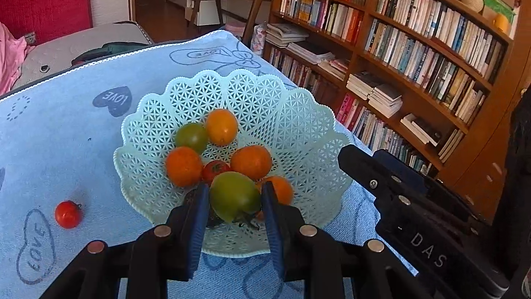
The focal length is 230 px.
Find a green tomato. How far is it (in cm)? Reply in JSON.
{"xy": [233, 203], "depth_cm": 11.4}
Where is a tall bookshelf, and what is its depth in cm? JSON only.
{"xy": [402, 34], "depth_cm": 89.1}
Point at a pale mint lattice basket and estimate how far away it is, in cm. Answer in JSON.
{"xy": [310, 123], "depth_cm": 24.4}
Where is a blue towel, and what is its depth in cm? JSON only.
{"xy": [53, 145], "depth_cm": 22.3}
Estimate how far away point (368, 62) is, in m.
1.212
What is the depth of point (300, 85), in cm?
167.7
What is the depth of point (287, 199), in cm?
18.2
